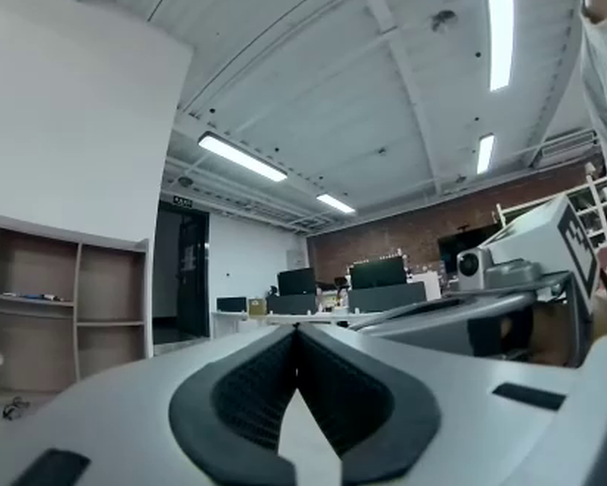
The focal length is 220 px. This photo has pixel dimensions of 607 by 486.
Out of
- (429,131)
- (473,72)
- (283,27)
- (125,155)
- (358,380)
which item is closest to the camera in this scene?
(358,380)

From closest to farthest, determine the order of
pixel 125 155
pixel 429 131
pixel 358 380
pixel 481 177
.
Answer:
pixel 358 380 < pixel 125 155 < pixel 429 131 < pixel 481 177

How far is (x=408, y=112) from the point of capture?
2274mm

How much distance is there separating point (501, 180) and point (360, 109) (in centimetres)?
379.9

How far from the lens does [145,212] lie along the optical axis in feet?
2.982

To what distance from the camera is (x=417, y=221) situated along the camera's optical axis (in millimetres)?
4434

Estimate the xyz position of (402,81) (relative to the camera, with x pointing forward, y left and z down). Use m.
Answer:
(1.824, -1.028, -1.622)

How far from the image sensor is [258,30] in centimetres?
122.1

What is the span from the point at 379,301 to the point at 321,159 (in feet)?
6.964

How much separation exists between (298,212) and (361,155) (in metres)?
1.837

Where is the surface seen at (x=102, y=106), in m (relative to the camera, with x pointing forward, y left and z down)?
(0.735, 0.987, -0.651)

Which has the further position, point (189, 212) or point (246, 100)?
point (189, 212)

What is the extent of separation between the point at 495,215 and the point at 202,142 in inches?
204.96

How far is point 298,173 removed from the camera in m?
3.445

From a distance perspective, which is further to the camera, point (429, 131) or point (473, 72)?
point (429, 131)

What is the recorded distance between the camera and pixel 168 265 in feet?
12.053

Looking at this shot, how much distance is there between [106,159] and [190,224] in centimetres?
341.2

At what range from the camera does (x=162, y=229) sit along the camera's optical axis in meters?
3.673

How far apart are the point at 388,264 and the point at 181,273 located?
352.8cm

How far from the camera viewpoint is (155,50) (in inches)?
38.43

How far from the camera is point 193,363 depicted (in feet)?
0.235

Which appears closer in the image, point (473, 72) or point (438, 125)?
point (473, 72)

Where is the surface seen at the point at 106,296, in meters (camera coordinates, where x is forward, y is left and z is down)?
(0.701, 0.776, 0.229)
